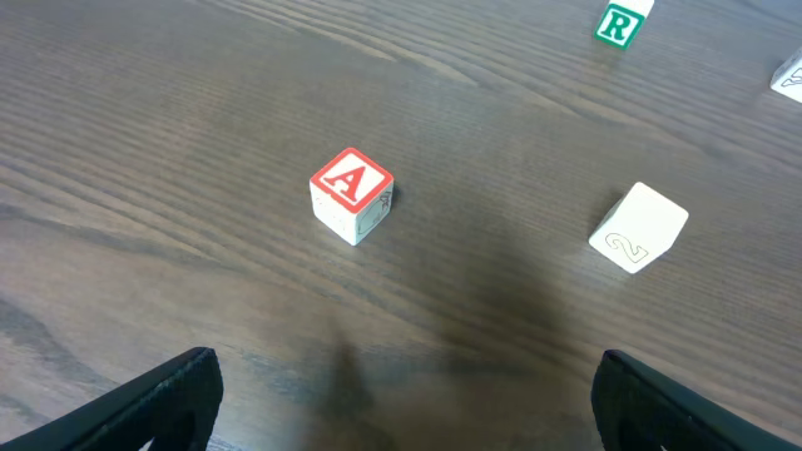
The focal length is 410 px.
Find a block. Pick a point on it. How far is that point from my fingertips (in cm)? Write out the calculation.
Where the fingertips would meet: at (400, 370), depth ≈ 9.5 cm
Block: at (635, 233), depth ≈ 20.2 cm
Ahead = object depth - fingertip depth = 20.2 - 9.5 = 10.7 cm
Right of the fingertips ≈ 11.6 cm
Down from the fingertips ≈ -3.0 cm
Straight-line distance = √(ahead² + right² + down²) = √(10.7² + 11.6² + (-3.0)²) = 16.1 cm
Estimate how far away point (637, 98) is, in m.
0.297
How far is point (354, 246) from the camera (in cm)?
21.2
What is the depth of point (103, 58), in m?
0.263
